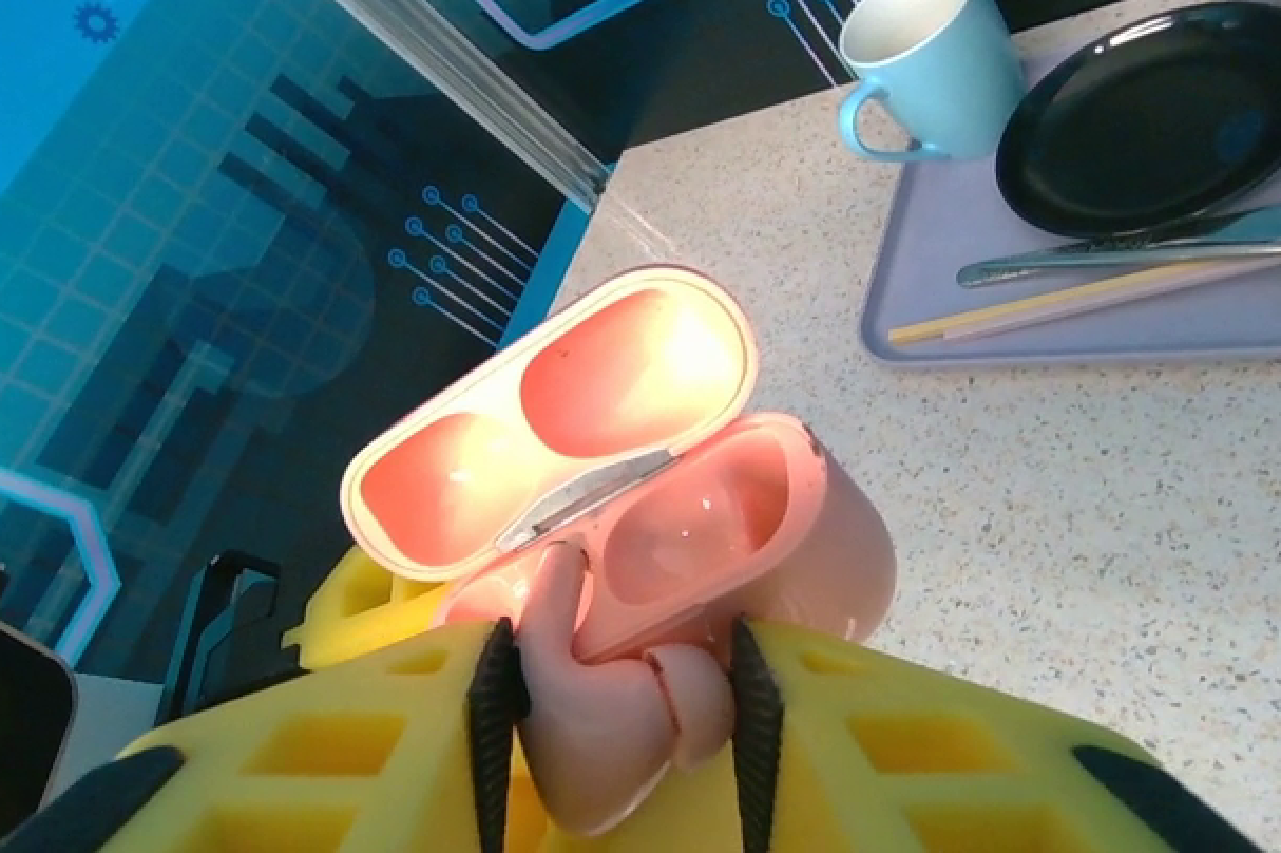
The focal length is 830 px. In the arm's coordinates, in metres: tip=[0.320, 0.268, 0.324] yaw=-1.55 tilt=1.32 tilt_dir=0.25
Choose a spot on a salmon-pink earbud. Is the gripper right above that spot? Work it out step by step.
Salmon-pink earbud: at (619, 727)
Going straight down, the gripper lands at: (621, 661)
Gap right in the image ~ 0.004 m
Gap up in the image ~ -0.010 m
Image right, in the arm's axes = (cos(yaw), sin(yaw)) = (cos(-1.55), sin(-1.55)) = (0.021, -1.000)
Image up, in the arm's axes = (-sin(yaw), cos(yaw)) = (1.000, 0.021)
Move = gap right * image right + gap up * image up = 0.004 * (0.021, -1.000) + (-0.010) * (1.000, 0.021) = (-0.010, -0.004) m
Goal = tip + move = (0.320, 0.268) + (-0.010, -0.004) = (0.310, 0.264) m
Length of the move = sqrt((-0.010)**2 + (-0.004)**2) = 0.011 m
Lined up (within 0.02 m)? 0.011 < 0.02, so yes
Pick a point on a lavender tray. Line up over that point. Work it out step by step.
Lavender tray: at (1113, 336)
Going straight down, the gripper lands at: (621, 661)
Gap right in the image ~ 0.055 m
Gap up in the image ~ 0.243 m
Image right, in the arm's axes = (cos(yaw), sin(yaw)) = (cos(-1.55), sin(-1.55)) = (0.021, -1.000)
Image up, in the arm's axes = (-sin(yaw), cos(yaw)) = (1.000, 0.021)
Move = gap right * image right + gap up * image up = 0.055 * (0.021, -1.000) + 0.243 * (1.000, 0.021) = (0.244, -0.050) m
Goal = tip + move = (0.320, 0.268) + (0.244, -0.050) = (0.564, 0.218) m
Length of the move = sqrt(0.244**2 + (-0.050)**2) = 0.249 m
Lined up before moving (within 0.02 m)? 0.249 >= 0.02, so no
